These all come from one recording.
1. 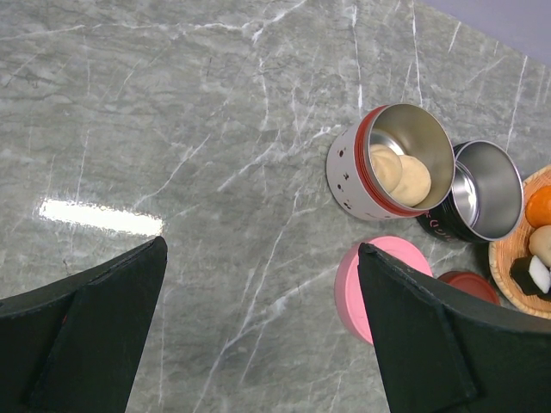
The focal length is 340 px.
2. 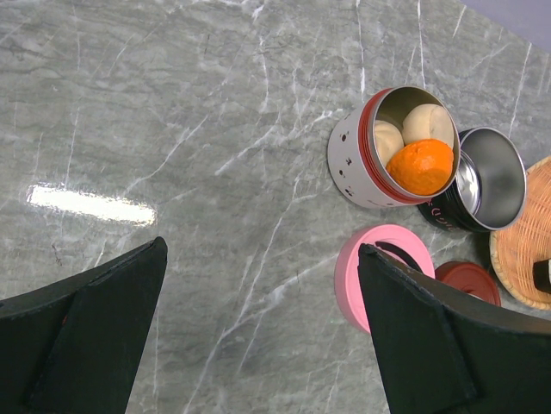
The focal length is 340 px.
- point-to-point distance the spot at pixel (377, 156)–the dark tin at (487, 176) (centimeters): 23
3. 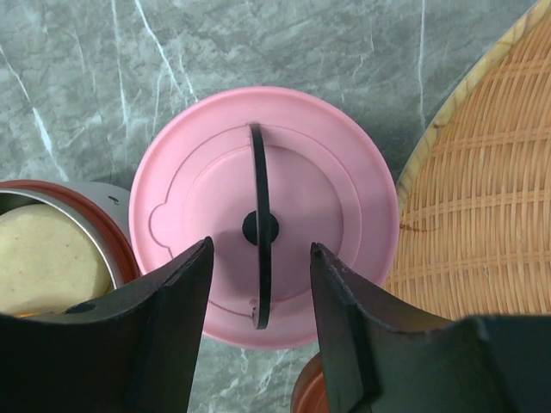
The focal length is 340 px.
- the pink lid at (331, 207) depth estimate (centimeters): 15
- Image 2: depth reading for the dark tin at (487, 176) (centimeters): 43
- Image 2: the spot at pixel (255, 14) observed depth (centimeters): 36
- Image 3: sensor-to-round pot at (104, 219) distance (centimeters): 17
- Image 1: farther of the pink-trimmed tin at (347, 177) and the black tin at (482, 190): black tin
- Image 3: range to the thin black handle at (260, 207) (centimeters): 11
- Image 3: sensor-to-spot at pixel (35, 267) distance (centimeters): 15
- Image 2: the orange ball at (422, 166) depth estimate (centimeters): 30
